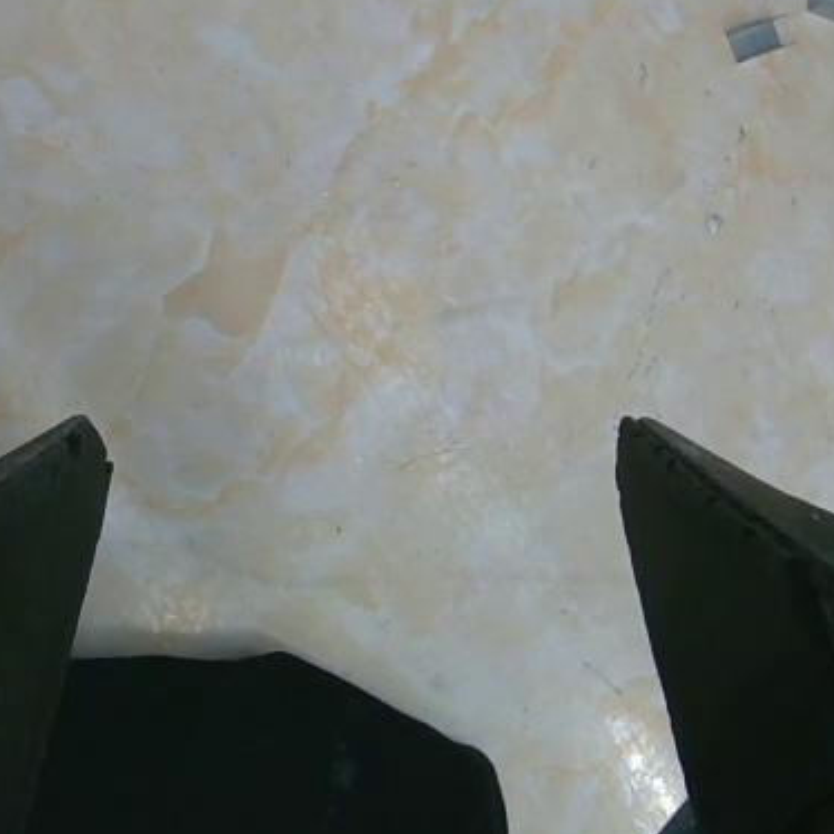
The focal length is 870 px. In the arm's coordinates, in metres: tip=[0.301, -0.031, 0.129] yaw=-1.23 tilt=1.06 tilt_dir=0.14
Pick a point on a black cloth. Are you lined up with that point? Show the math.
Black cloth: at (259, 759)
Spot straight below the gripper: (232, 455)
Gap right in the picture ≈ 0.008 m
Gap up in the picture ≈ -0.083 m
Picture right, in the arm's axes = (cos(yaw), sin(yaw)) = (cos(-1.23), sin(-1.23)) = (0.334, -0.942)
Picture up, in the arm's axes = (-sin(yaw), cos(yaw)) = (0.942, 0.334)
Move = gap right · picture right + gap up · picture up = 0.008 · (0.334, -0.942) + (-0.083) · (0.942, 0.334) = (-0.076, -0.035) m
Target = tip + move = (0.301, -0.031) + (-0.076, -0.035) = (0.225, -0.066) m
Distance to move = √((-0.076)² + (-0.035)²) = 0.084 m
Lined up (within 0.02 m)? 0.084 ≥ 0.02, so no
